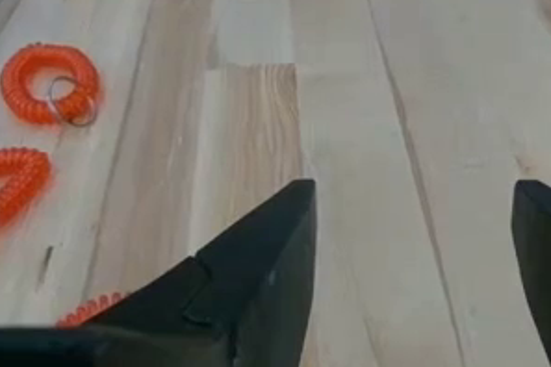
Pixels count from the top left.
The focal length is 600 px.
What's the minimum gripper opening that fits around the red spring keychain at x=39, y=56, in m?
0.046
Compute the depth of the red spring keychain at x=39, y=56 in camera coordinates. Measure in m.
0.293
